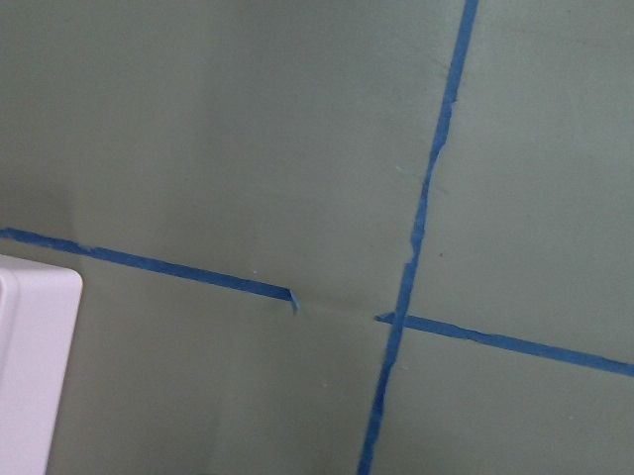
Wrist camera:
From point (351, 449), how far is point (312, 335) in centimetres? The actual distance between point (351, 449) and point (312, 335) is close to 9.6 centimetres.
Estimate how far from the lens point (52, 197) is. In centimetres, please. The estimated depth of point (52, 197) from the camera is 38.5 centimetres.
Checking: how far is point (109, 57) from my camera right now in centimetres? Measured from the camera, point (109, 57) is 38.4 centimetres away.
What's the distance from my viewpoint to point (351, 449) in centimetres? Seen from the camera, point (351, 449) lies at a depth of 36.6 centimetres.
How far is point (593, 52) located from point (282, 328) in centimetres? As the crow flies, point (593, 52) to point (282, 328) is 33.0 centimetres.
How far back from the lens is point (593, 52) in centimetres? By my estimate, point (593, 52) is 35.9 centimetres from the camera.
